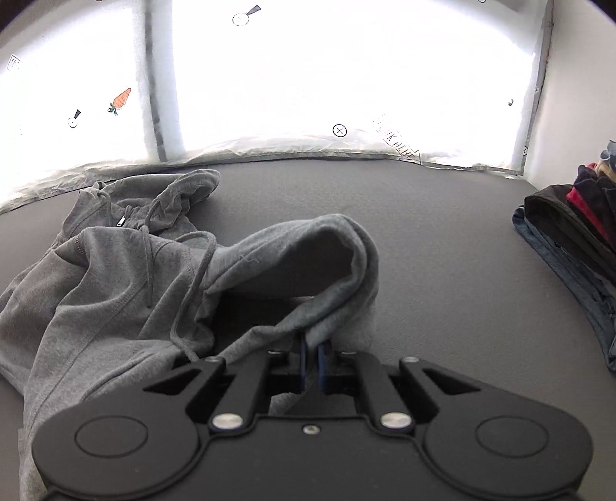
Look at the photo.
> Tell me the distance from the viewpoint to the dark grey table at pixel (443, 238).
roughly 0.376 meters
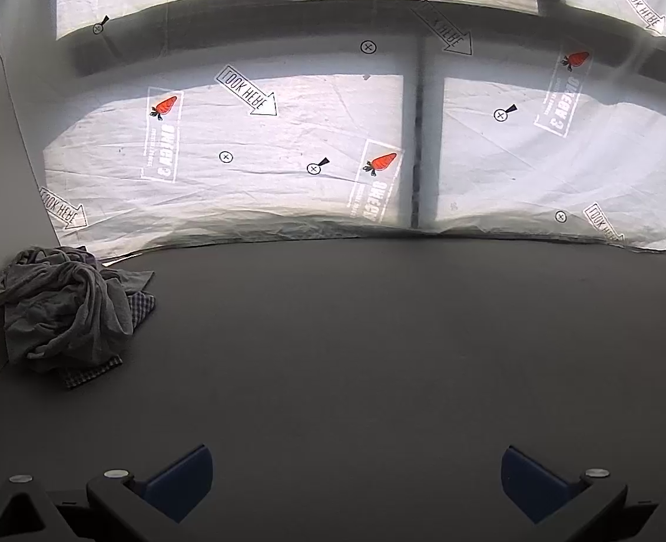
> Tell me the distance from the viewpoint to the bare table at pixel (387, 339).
roughly 0.633 meters
